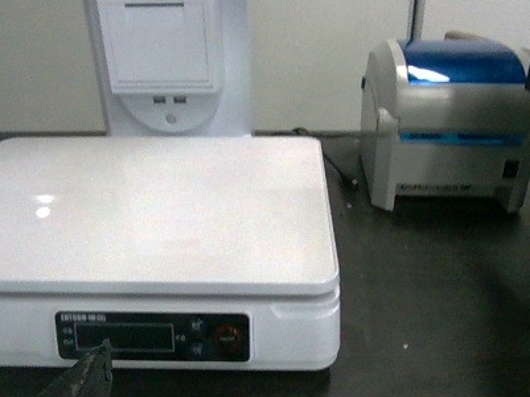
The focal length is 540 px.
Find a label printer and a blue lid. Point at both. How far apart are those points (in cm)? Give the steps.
Label printer: pixel (454, 124), depth ≈ 57.4 cm
Blue lid: pixel (439, 70), depth ≈ 56.9 cm
Difference across the image ≈ 5.9 cm
Depth difference = 57.4 - 56.9 = 0.5 cm
Distance = √(difference across the image² + depth difference²) = √(5.9² + 0.5²) = 5.9 cm
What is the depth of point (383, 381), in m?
0.397
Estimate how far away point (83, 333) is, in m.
0.367
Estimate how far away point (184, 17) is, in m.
0.572
